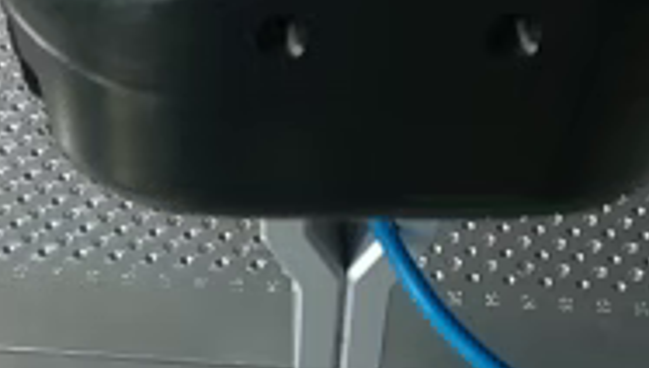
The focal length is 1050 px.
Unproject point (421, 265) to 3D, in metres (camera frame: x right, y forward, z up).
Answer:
(0.054, 0.592, -0.046)

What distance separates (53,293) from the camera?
22.01 inches

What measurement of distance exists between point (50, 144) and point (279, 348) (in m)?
0.21

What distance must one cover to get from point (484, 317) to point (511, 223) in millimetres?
74

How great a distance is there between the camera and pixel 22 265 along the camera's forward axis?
571 millimetres

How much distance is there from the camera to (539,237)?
614 mm

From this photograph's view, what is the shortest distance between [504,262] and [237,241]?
0.495ft

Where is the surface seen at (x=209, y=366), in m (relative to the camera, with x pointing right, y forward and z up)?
(-0.058, 0.531, -0.093)

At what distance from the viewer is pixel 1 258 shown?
1.885ft

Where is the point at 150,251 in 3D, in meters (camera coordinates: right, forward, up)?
(-0.097, 0.586, -0.038)

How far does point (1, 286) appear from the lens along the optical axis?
55.9cm

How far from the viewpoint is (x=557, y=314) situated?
0.57 meters

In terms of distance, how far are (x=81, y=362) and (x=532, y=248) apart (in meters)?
0.26

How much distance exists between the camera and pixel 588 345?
0.56 meters

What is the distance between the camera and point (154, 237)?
59.4 centimetres

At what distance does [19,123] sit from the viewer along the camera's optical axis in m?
0.66
